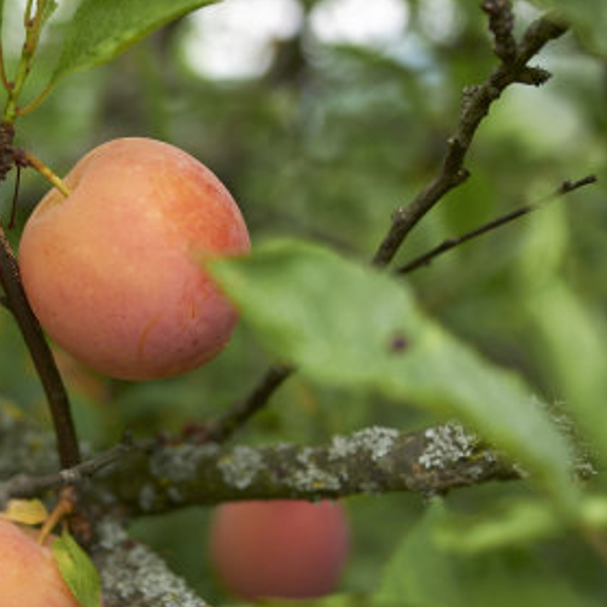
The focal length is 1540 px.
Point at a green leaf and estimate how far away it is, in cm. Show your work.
Position in the image: (389, 350)
Edges: (215, 263), (573, 468)
Span in pixels = √((573 − 215)² + (468 − 263)²) = 413 px
Real span ≈ 5.6 cm
Distance = focal length × real span / span in pixels = 1540 × 5.6 / 413 = 20.9 cm
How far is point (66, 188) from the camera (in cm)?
30.4
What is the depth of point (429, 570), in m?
0.219
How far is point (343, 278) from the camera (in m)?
0.212
